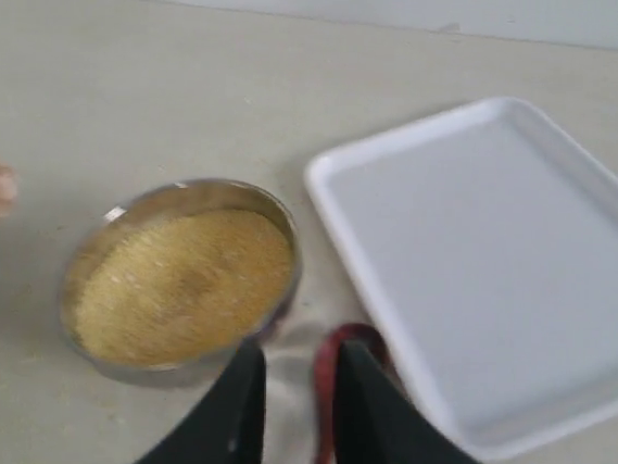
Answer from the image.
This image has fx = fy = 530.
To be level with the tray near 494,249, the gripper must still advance 24 centimetres.
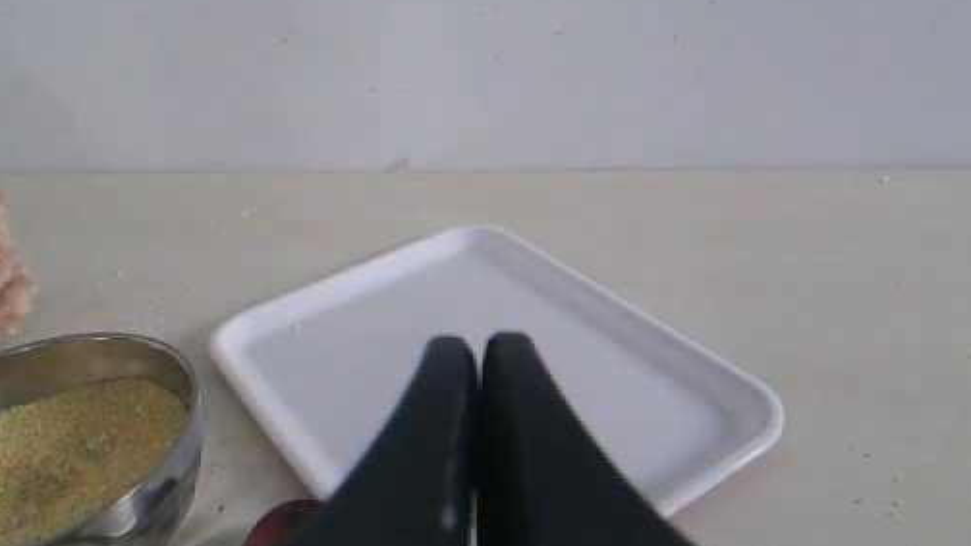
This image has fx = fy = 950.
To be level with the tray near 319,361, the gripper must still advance 34 centimetres.
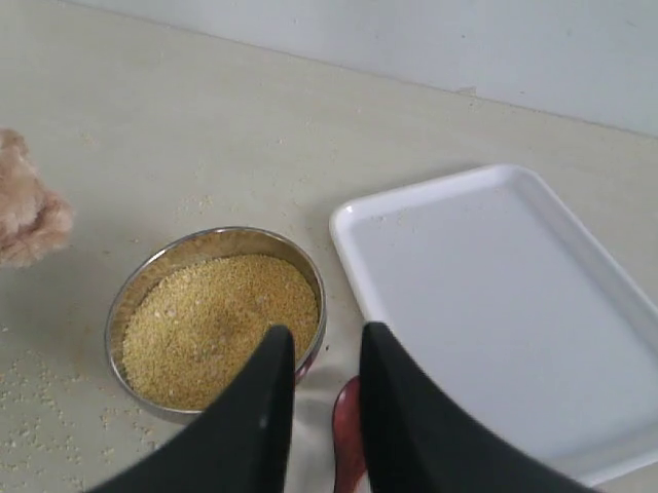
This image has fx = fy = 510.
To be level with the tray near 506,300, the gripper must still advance 25 centimetres.
